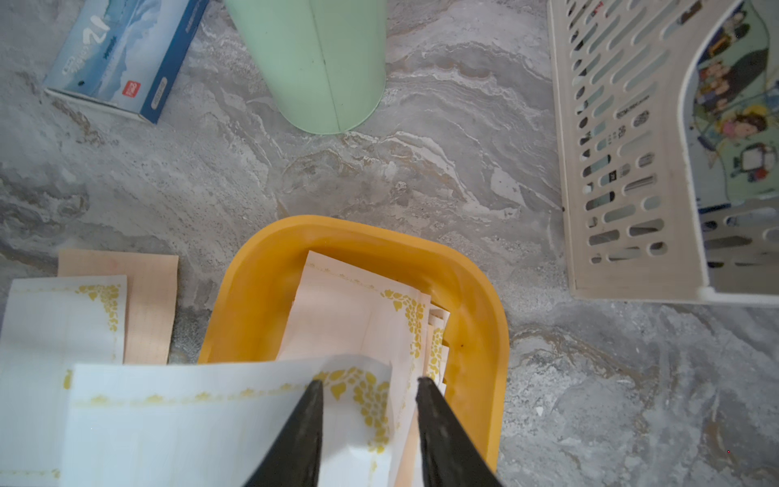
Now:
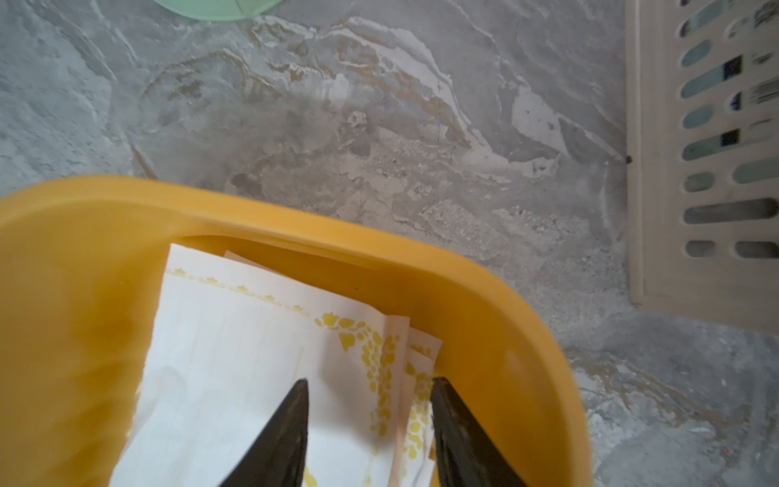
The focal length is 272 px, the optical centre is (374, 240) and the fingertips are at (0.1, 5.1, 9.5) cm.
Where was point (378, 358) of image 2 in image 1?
[414, 314]
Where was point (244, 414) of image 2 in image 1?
[341, 346]
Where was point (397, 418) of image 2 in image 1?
[424, 349]
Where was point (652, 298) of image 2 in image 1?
[580, 290]
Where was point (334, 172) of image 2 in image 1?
[388, 215]
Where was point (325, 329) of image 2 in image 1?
[386, 298]
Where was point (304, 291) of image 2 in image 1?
[375, 277]
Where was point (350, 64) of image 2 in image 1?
[397, 156]
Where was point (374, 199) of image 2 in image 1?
[410, 230]
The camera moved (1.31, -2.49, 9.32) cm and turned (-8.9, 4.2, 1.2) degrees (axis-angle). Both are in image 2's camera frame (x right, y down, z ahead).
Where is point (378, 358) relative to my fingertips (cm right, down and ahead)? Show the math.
Same point in image 1: (414, 314)
Lens distortion: small
Corrected for the turn = (414, 314) rotated by (8.9, -4.2, -1.2) degrees = (394, 269)
Shift in y = 269 - 358 = -89 px
Pixels from centre = 269 - 240 = 29 px
Depth = (focal length * move down - pixels from centre * move ahead) / shift = (272 * (-2.49) - 29 * 9.32) / (-89) = (-677.28 - 270.28) / (-89) = -947.56 / (-89) = 10.6 cm
Right of the camera ≈ 0.2 cm
Down from the camera ≈ 4.3 cm
From the fingertips = (right, down, depth) - fingertips = (0.2, 4.3, 10.6) - (0.1, 5.1, 9.5) = (0.1, -0.8, 1.1) cm
Between the fingers? maybe
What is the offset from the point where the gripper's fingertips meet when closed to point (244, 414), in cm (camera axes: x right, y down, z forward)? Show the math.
Same point in image 1: (341, 346)
Lens distortion: small
Corrected for the turn = (341, 346) rotated by (8.9, -4.2, -1.2) degrees = (324, 301)
Shift in y = 301 - 414 = -113 px
Pixels from centre = 301 - 240 = 61 px
Depth = (focal length * move down - pixels from centre * move ahead) / shift = (272 * (-2.49) - 61 * 9.32) / (-113) = (-677.28 - 568.52) / (-113) = -1245.8 / (-113) = 11.0 cm
Right of the camera ≈ -5.3 cm
Down from the camera ≈ 6.5 cm
From the fingertips = (right, down, depth) - fingertips = (-5.3, 6.5, 11.0) - (0.1, 5.1, 9.5) = (-5.4, 1.4, 1.5) cm
Between the fingers? no
